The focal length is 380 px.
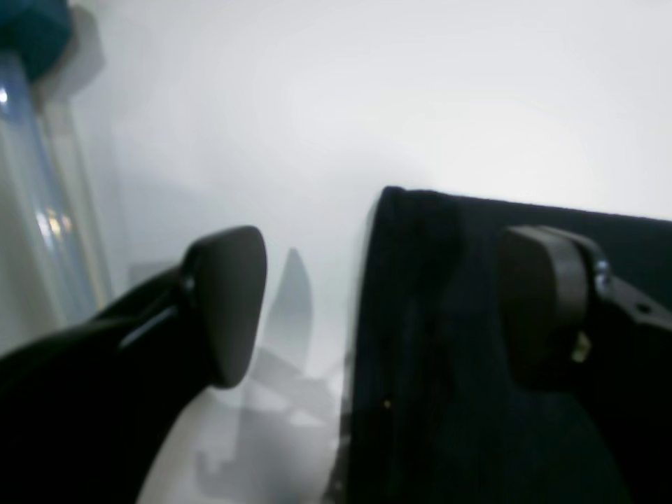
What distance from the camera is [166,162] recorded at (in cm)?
15.8

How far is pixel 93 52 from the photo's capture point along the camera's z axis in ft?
0.548

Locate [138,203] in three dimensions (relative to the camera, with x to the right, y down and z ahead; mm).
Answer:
(-75, -19, 159)

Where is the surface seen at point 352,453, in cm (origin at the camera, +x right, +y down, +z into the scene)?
(0.6, 7.4, 13.9)

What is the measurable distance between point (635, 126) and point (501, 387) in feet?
0.349

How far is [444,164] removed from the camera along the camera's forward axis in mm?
137

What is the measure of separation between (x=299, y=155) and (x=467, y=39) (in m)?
0.076

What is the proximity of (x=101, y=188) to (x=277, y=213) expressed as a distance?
71 millimetres

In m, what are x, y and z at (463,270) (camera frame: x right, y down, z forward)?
(0.047, 0.007, 0.135)

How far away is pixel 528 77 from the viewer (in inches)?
5.18

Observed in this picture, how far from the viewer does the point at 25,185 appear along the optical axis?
15.4cm

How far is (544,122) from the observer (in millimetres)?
130

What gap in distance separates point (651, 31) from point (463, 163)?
0.083 metres

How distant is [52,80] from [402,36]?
14.2 centimetres

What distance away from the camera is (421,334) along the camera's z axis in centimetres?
13.6

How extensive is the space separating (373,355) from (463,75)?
10.9 cm

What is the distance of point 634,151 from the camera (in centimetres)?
12.4

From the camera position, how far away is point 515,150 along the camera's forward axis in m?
0.132
